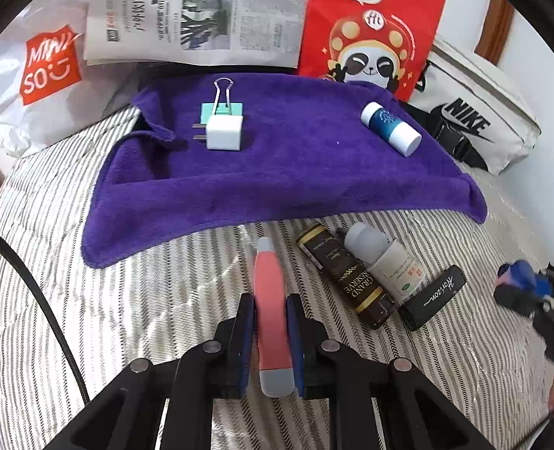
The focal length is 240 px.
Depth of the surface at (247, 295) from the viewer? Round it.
About 11 cm.
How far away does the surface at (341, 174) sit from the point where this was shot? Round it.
About 15 cm.
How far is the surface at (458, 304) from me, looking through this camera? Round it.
About 15 cm.
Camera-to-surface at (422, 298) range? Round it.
About 13 cm.
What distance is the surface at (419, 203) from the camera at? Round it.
About 19 cm.
